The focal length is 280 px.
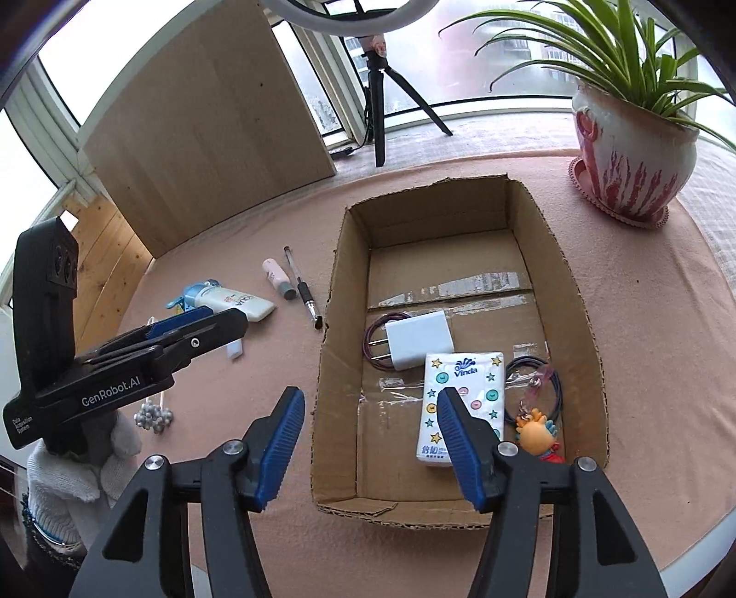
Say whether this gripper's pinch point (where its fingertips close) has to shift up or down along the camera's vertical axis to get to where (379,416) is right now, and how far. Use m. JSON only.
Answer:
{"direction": "down", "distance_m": 0.038}

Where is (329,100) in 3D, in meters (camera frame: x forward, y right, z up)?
(0.435, -0.080, 0.433)

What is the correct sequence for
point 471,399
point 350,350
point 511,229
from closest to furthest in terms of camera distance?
point 471,399 → point 350,350 → point 511,229

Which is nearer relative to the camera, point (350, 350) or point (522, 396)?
point (522, 396)

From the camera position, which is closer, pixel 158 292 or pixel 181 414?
pixel 181 414

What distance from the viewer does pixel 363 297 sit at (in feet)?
0.859

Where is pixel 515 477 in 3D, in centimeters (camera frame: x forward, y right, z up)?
(6.2, 4.0, -4.3)

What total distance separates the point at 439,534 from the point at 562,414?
121 millimetres

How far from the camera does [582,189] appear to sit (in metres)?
0.238

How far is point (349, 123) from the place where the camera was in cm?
43.6

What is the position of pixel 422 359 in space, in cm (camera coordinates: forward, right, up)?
(20.1, 3.8, -2.8)

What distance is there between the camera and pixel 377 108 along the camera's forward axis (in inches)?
13.46

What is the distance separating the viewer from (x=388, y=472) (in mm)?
186

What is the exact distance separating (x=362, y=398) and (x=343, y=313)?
0.070 meters

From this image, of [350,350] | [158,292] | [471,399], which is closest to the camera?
[471,399]

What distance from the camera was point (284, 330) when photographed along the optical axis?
296 millimetres

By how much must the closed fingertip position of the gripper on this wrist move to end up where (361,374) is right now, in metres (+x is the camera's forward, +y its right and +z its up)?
(0.105, -0.008, -0.009)

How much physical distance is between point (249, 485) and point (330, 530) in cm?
17.0

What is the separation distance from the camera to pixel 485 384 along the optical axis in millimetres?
165

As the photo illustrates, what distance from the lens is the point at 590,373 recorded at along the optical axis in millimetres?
126

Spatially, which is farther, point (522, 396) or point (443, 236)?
point (443, 236)

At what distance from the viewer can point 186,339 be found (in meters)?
0.133

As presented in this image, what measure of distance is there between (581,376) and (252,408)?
284mm

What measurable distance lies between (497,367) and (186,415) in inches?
13.57

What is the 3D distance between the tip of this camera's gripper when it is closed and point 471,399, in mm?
72

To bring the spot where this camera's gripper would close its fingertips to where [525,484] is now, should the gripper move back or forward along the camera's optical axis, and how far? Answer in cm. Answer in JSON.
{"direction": "back", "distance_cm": 7.1}

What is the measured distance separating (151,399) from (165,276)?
0.987 ft
